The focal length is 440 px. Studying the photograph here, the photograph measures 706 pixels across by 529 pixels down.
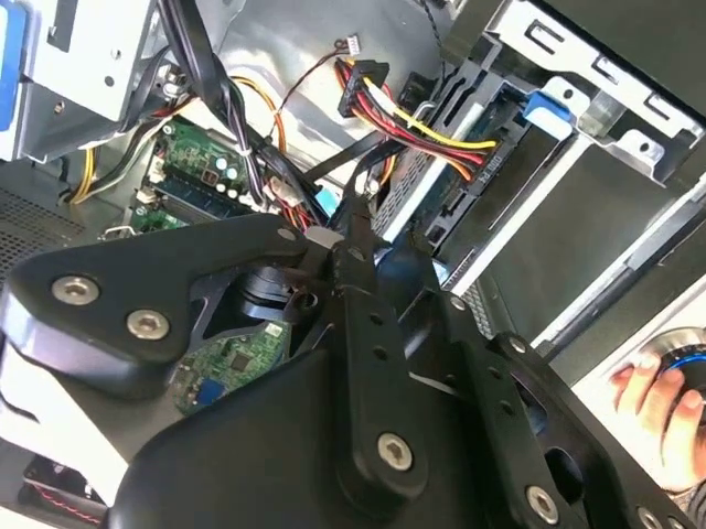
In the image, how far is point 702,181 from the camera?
0.498 ft

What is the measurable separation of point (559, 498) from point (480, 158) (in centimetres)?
12.2

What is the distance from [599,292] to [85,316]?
17.9 cm

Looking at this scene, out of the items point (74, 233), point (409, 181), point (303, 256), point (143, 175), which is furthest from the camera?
point (143, 175)

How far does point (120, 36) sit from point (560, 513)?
17.7 centimetres

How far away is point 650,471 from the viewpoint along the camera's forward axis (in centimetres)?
39.4

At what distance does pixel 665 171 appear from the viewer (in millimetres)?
155

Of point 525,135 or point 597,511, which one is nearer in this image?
point 597,511

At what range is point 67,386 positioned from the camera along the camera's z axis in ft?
0.207

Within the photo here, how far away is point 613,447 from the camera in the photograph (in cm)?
8.9

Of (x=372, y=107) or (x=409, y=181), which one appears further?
(x=409, y=181)

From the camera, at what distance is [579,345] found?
18.3 cm

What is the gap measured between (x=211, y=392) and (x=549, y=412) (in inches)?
15.12

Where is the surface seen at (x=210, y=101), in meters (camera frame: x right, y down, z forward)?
(-0.070, -0.080, 0.217)

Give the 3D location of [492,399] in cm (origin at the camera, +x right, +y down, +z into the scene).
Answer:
(2.7, 2.6, 8.3)

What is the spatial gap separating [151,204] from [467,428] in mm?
300

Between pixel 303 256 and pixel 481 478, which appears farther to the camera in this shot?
pixel 303 256

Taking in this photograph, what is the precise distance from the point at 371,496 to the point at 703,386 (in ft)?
1.363

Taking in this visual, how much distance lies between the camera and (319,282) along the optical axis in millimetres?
112

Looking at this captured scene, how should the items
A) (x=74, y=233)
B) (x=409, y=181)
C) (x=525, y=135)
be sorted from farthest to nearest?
(x=74, y=233) → (x=409, y=181) → (x=525, y=135)

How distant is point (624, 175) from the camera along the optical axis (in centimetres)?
21.3

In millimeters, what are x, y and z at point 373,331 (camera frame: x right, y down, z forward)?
(4, 14, 86)

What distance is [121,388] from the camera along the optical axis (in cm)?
6.5
